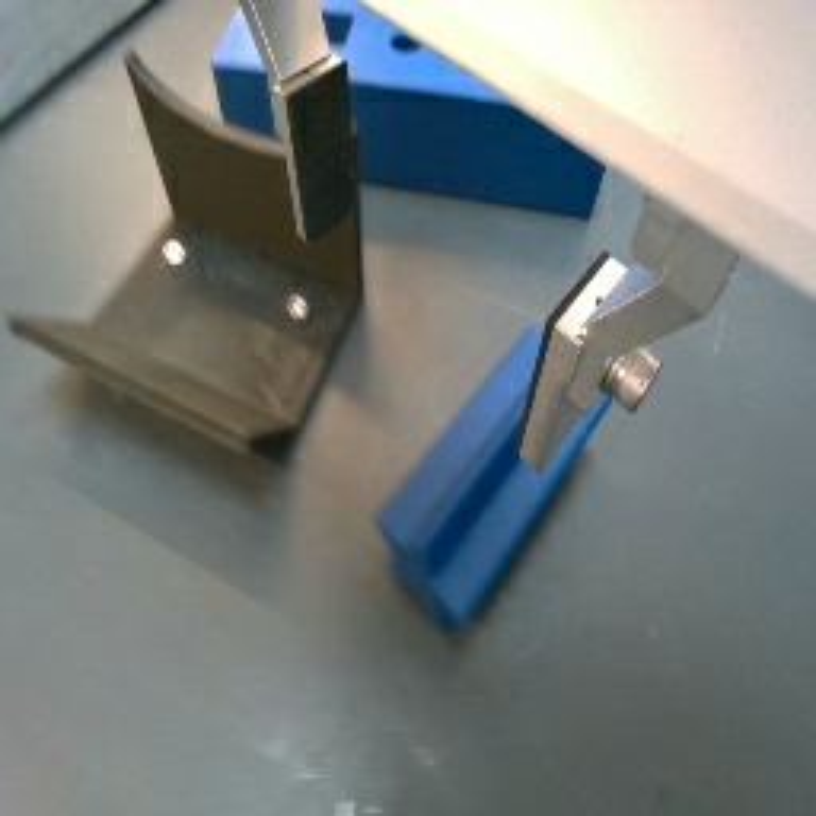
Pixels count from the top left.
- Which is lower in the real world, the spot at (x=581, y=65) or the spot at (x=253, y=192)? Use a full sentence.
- Of the spot at (x=581, y=65) and the spot at (x=253, y=192), the spot at (x=253, y=192) is lower.
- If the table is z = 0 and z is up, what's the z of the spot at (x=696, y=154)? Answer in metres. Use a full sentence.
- The spot at (x=696, y=154) is 0.161 m above the table.
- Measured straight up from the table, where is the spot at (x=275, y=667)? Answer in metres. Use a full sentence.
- Measured up from the table, the spot at (x=275, y=667) is at 0.000 m.
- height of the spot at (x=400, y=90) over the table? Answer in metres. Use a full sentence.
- Measured up from the table, the spot at (x=400, y=90) is at 0.048 m.
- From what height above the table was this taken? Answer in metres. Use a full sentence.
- The lens's height over the table is 0.195 m.
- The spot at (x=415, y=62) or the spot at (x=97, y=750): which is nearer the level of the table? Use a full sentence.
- Of the spot at (x=415, y=62) and the spot at (x=97, y=750), the spot at (x=97, y=750) is lower.
